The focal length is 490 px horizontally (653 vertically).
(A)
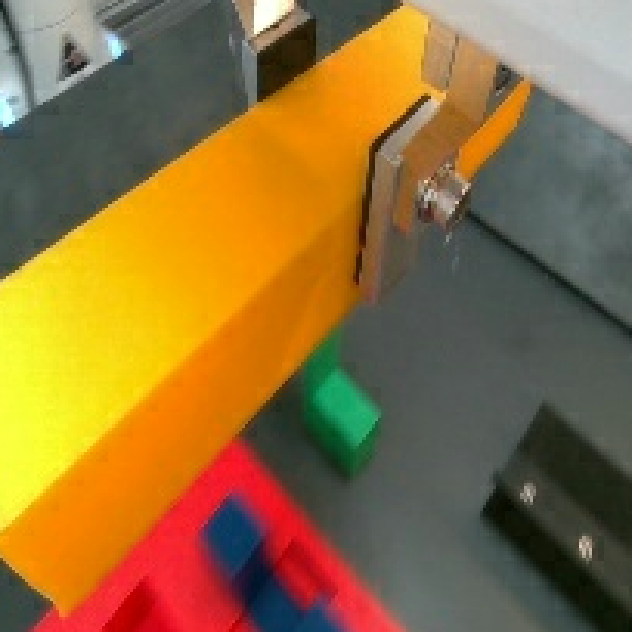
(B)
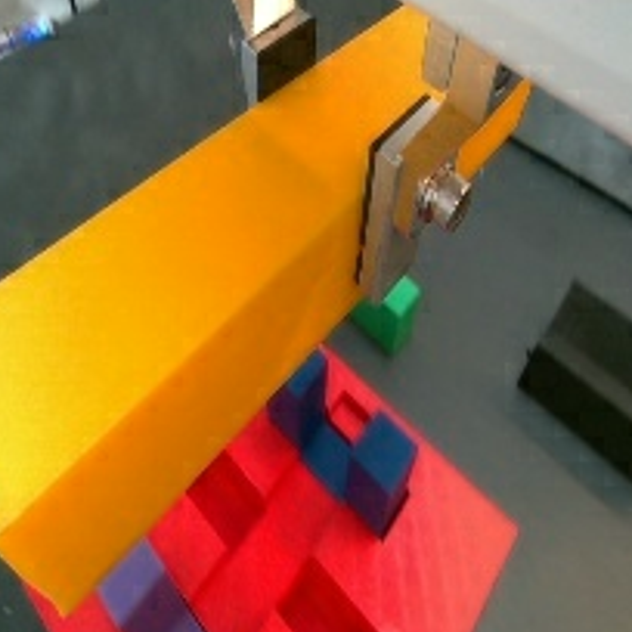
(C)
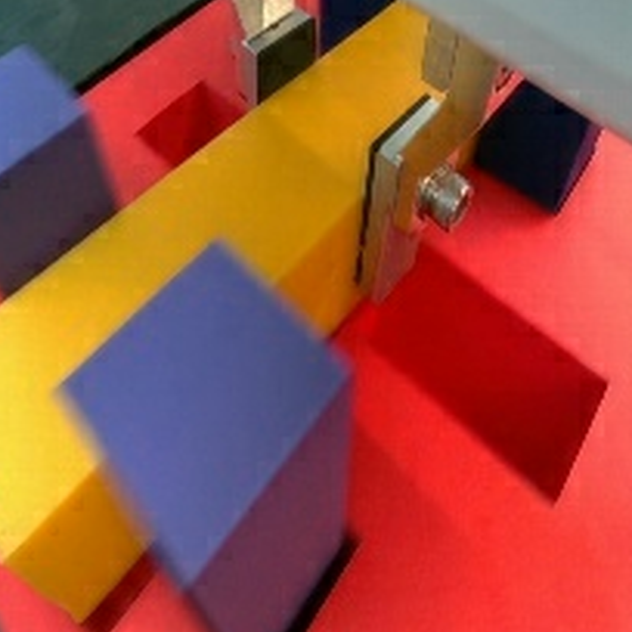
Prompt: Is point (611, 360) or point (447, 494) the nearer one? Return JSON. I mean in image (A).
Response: {"value": "point (447, 494)"}

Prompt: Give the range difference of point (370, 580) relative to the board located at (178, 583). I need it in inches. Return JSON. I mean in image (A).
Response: {"value_in": 2.4}

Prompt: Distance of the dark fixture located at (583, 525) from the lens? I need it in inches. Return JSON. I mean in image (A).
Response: {"value_in": 15.9}

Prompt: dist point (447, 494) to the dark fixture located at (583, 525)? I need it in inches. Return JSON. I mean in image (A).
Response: {"value_in": 4.3}

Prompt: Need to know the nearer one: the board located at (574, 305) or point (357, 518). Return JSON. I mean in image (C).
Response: {"value": "point (357, 518)"}

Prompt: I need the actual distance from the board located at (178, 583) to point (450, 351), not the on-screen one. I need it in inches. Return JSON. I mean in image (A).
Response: {"value_in": 11.9}

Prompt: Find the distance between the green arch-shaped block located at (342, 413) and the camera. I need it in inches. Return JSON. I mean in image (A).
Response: {"value_in": 15.8}

